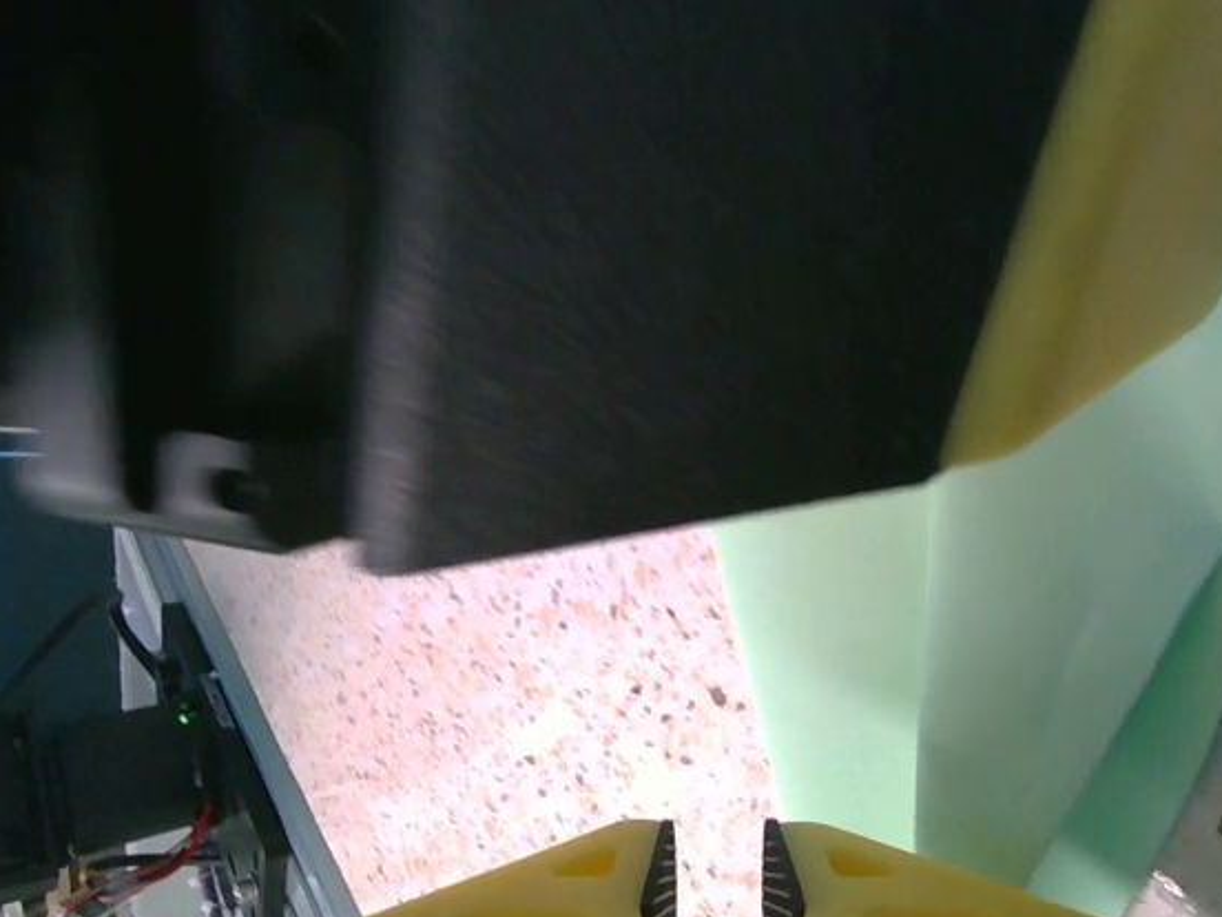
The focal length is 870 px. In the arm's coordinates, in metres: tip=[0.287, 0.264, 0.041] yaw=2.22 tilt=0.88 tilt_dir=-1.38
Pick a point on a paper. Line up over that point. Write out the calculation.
Paper: pixel (1059, 621)
Going straight down, the gripper lands at: (913, 775)
Offset right in the image ≈ 0.020 m
Offset up in the image ≈ 0.023 m
Image right, in the arm's axes = (cos(yaw), sin(yaw)) = (cos(2.22), sin(2.22)) = (-0.605, 0.797)
Image up, in the arm's axes = (-sin(yaw), cos(yaw)) = (-0.797, -0.605)
Move = offset right × image right + offset up × image up = 0.020 × (-0.605, 0.797) + 0.023 × (-0.797, -0.605) = (-0.030, 0.002) m
Goal = tip + move = (0.287, 0.264) + (-0.030, 0.002) = (0.257, 0.266) m
Length of the move = √((-0.030)² + 0.002²) = 0.030 m
Lined up to begin with (within 0.02 m)? 0.030 ≥ 0.02, so no
